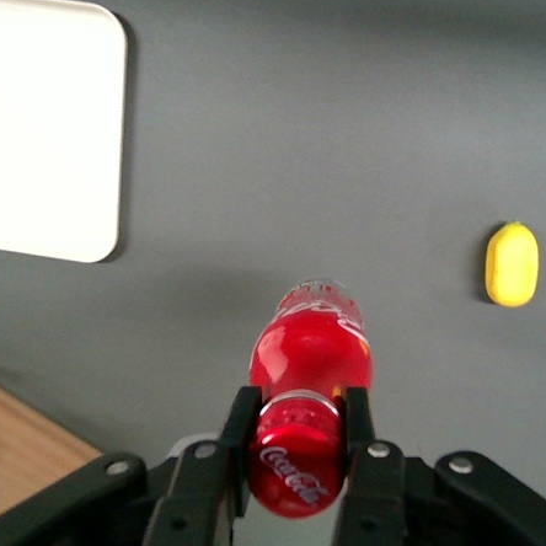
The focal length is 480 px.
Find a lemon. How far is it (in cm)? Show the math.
Position in the image: (510, 262)
Edge pixels: (511, 221), (511, 308)
Apparent span = 308 - 221 = 87 px
Physical span ≈ 8.6 cm
Depth = focal length * physical span / apparent span = 480 * 8.6 / 87 = 47.4 cm
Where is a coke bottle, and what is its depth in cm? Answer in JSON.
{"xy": [309, 351], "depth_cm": 16.6}
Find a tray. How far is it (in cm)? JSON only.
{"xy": [14, 114], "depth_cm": 49.6}
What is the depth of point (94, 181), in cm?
50.6
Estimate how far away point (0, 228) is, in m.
0.521
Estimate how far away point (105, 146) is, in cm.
49.8
